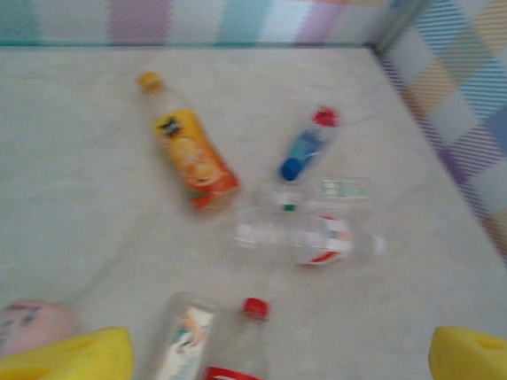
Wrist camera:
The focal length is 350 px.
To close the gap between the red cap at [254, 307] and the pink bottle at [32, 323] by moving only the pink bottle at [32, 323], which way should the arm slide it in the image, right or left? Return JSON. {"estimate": "right"}
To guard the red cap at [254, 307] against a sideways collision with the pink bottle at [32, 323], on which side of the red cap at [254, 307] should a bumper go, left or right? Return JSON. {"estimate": "left"}
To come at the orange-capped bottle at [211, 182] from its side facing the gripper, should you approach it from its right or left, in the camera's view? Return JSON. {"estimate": "right"}
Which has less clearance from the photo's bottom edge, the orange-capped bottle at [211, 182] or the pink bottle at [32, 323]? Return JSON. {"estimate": "the pink bottle"}
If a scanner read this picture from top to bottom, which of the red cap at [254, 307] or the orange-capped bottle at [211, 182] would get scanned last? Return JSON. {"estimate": "the red cap"}
